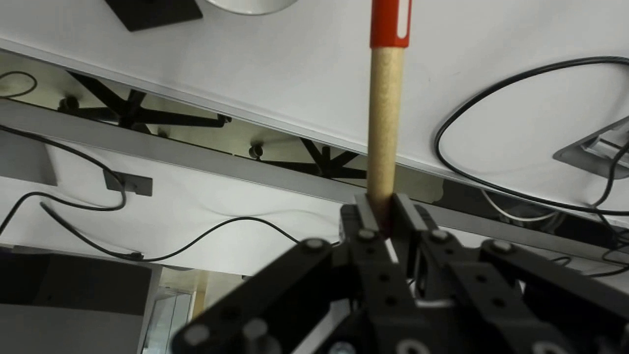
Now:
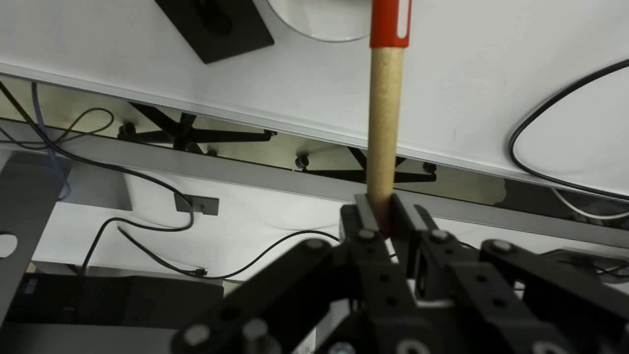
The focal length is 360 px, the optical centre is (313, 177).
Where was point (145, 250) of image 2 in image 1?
[71, 228]
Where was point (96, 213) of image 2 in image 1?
[13, 185]
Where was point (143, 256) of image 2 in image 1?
[68, 235]
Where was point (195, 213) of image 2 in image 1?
[127, 193]
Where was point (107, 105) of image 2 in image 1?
[24, 67]
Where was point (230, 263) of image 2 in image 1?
[167, 247]
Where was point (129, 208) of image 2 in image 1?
[53, 183]
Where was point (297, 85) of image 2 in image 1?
[229, 64]
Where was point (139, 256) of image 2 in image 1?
[63, 235]
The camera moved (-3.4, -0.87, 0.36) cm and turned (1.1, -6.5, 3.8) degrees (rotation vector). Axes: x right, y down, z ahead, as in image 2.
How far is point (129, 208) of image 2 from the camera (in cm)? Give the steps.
In image 1: (53, 183)
Lens distortion: small
Corrected for the turn = (53, 183) rotated by (-1.1, 6.5, -3.8) degrees = (112, 204)
Shift in x = 112 - 129 = -17 px
Pixels from centre = 112 - 313 = -201 px
Depth = (focal length * move right - pixels from centre * move ahead) / shift = (360 * (-3.4) - (-201) * 0.36) / (-17) = (-1224 - (-72.36)) / (-17) = -1151.64 / (-17) = 67.7 cm
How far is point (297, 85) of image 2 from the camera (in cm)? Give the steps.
In image 1: (229, 64)
Lens distortion: small
Corrected for the turn = (229, 64) rotated by (-1.1, 6.5, -3.8) degrees = (265, 78)
Shift in x = 265 - 297 = -32 px
Pixels from centre = 265 - 313 = -48 px
Depth = (focal length * move right - pixels from centre * move ahead) / shift = (360 * (-3.4) - (-48) * 0.36) / (-32) = (-1224 - (-17.28)) / (-32) = -1206.72 / (-32) = 37.7 cm
